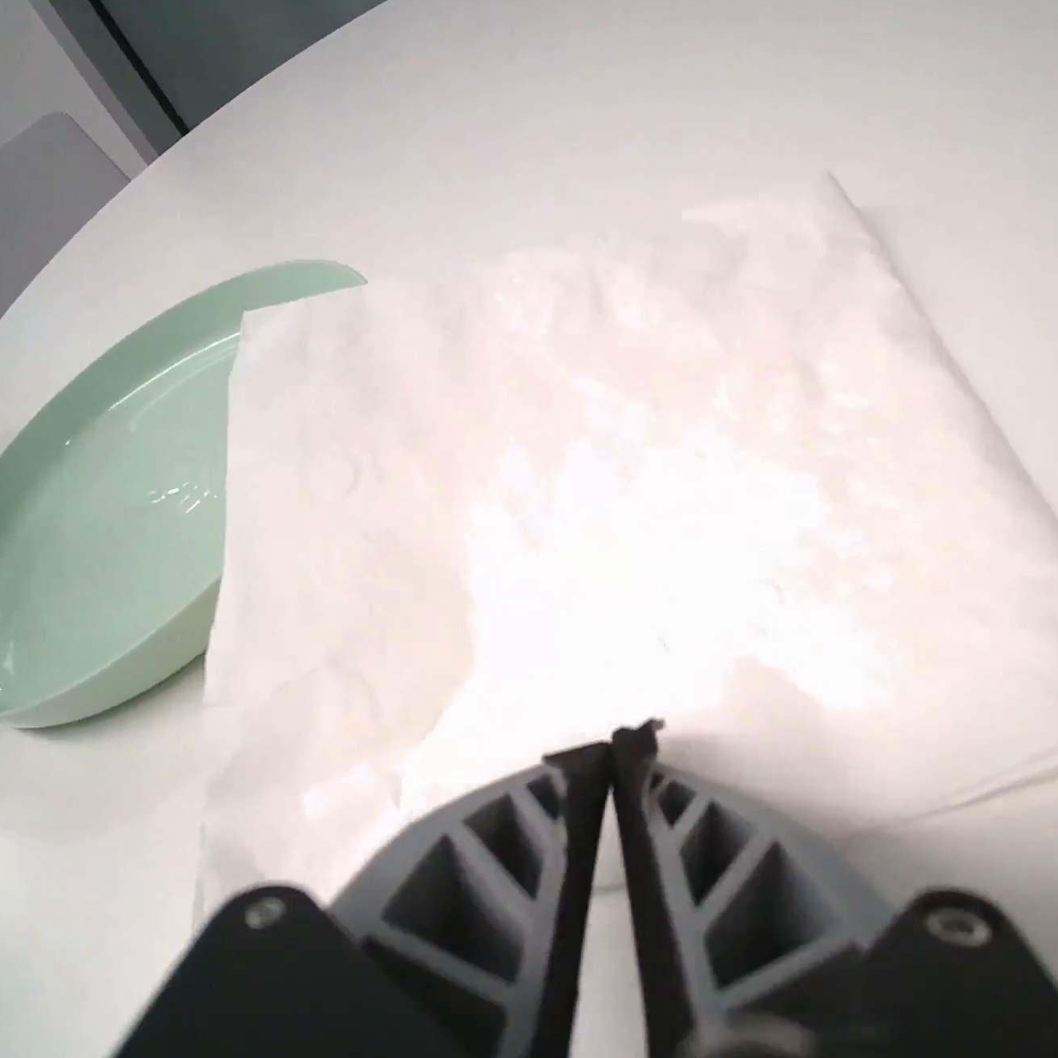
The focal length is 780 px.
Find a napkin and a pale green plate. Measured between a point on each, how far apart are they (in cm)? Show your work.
Napkin: at (649, 461), depth ≈ 17.0 cm
Pale green plate: at (68, 536), depth ≈ 25.6 cm
Offset across the image ≈ 19.8 cm
Depth offset = 25.6 - 17.0 = 8.6 cm
Straight-line distance = sqrt(offset across the image^2 + depth offset^2) = sqrt(19.8^2 + 8.6^2) = 21.6 cm
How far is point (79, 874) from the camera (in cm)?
16.7
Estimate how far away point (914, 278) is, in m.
0.19
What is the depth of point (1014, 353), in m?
0.17
